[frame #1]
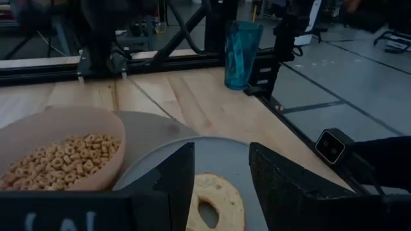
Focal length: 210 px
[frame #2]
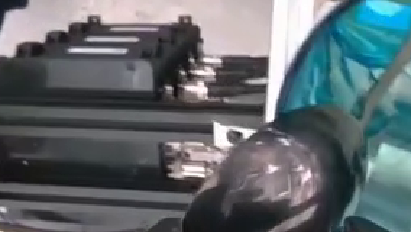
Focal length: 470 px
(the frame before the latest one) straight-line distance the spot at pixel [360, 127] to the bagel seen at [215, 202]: 223.2 cm
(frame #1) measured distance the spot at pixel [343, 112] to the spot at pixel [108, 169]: 245.8 cm
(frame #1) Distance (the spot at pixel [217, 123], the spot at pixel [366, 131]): 208.6 cm
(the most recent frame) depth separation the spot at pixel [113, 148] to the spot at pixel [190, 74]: 7.3 cm
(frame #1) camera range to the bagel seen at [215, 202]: 26.4 cm
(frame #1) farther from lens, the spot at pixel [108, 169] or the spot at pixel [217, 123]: the spot at pixel [217, 123]
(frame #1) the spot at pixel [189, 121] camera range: 43.5 cm
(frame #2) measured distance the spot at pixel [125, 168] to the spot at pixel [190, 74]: 10.1 cm
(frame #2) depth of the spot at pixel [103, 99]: 28.5 cm
